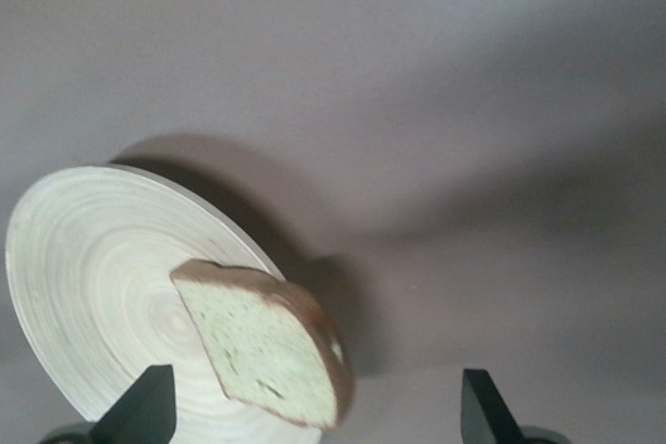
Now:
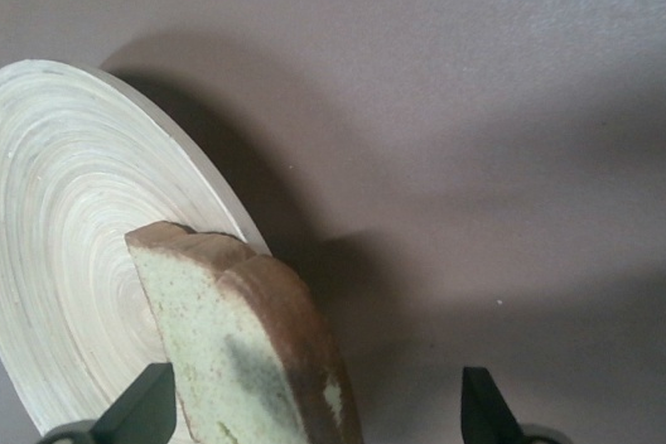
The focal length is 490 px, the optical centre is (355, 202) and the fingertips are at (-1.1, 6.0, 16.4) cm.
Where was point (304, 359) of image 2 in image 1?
[321, 335]
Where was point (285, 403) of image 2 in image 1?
[314, 358]
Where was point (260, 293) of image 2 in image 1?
[295, 304]
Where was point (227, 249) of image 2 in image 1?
[263, 280]
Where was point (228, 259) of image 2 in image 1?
[267, 286]
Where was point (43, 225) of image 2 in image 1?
[79, 267]
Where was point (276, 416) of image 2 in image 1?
[306, 366]
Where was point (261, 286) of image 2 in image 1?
[294, 301]
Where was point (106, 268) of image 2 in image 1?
[139, 293]
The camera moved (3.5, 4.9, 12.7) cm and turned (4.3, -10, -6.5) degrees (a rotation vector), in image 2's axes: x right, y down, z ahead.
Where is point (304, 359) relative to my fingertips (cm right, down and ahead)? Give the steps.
In image 1: (321, 335)
Lens distortion: small
Corrected for the turn = (321, 335) rotated by (-4.3, 10, 6.5) degrees = (389, 376)
Shift in x = 389 - 304 = 85 px
Pixels from centre = 389 - 355 = 34 px
Depth = (focal length * move right - pixels from centre * move ahead) / shift = (490 * 3.5 - 34 * 12.7) / 85 = (1715 - 431.8) / 85 = 1283.2 / 85 = 15.1 cm
Right of the camera = (x - centre x) * depth / focal length = (304 - 355) * 15.1 / 490 = -1.6 cm
Down from the camera = (y - centre y) * depth / focal length = (359 - 202) * 15.1 / 490 = 4.8 cm
Offset = (right, down, depth) - fingertips = (-1.6, 4.8, 15.1) - (-1.1, 6.0, 16.4) = (-0.5, -1.2, -1.3) cm
Would the fingertips close on that exact spot? maybe
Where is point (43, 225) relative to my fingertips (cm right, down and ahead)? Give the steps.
In image 1: (79, 267)
Lens distortion: small
Corrected for the turn = (79, 267) rotated by (-4.3, 10, 6.5) degrees = (173, 273)
Shift in x = 173 - 43 = 130 px
Pixels from centre = 173 - 355 = -182 px
Depth = (focal length * move right - pixels from centre * move ahead) / shift = (490 * 3.5 - (-182) * 12.7) / 130 = (1715 - (-2311.4)) / 130 = 4026.4 / 130 = 31.0 cm
Right of the camera: about -20.0 cm
Down from the camera: about 1.5 cm
Offset = (right, down, depth) - fingertips = (-20.0, 1.5, 31.0) - (-1.1, 6.0, 16.4) = (-18.9, -4.5, 14.6) cm
Would the fingertips close on that exact spot? no
